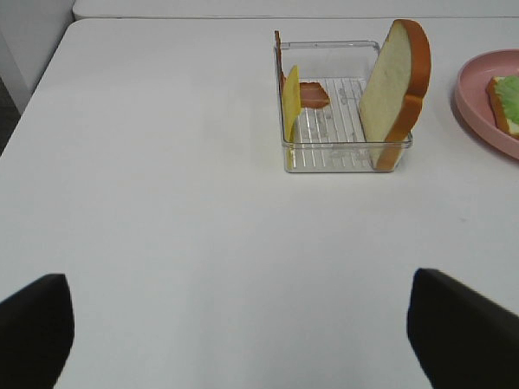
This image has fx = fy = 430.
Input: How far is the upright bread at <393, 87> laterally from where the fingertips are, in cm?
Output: right 15.9 centimeters
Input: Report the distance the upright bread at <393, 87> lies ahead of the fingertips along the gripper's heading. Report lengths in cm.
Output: 33.6 centimeters
